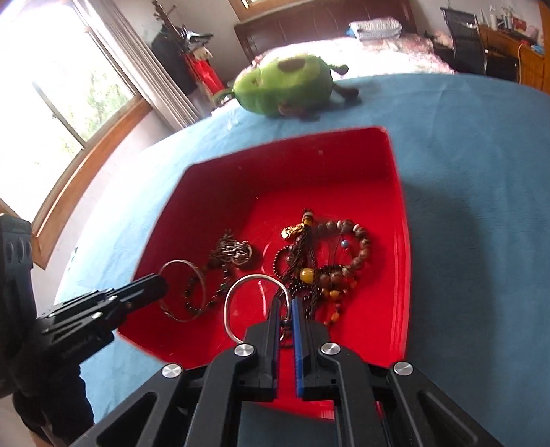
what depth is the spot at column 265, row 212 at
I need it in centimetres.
about 28.2 cm
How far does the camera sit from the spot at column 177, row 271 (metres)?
about 0.266 m
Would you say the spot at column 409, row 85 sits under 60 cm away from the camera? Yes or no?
yes
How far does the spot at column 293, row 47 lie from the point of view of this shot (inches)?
about 69.9 in
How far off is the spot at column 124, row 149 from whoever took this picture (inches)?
about 55.4 in
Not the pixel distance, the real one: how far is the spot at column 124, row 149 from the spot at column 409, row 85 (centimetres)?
about 174.6 cm
